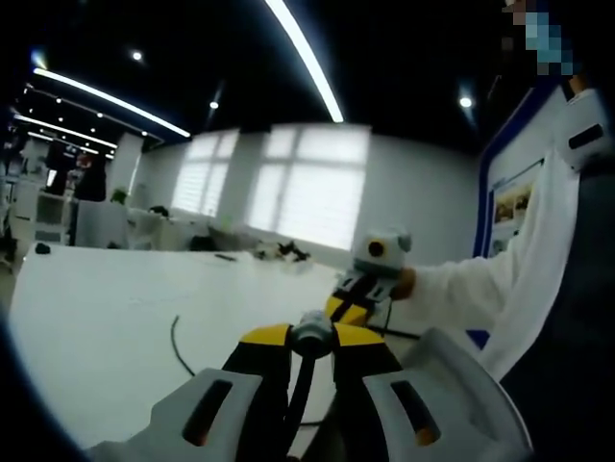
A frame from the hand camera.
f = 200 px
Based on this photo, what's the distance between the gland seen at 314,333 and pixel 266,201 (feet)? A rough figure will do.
Roughly 10 feet.
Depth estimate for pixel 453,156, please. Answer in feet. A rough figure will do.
Roughly 7 feet.
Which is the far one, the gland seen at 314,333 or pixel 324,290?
Pixel 324,290.
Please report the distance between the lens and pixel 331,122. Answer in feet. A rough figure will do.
Roughly 9 feet.
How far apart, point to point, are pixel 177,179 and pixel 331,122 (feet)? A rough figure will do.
Roughly 11 feet.
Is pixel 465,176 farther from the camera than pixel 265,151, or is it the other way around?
Pixel 265,151.
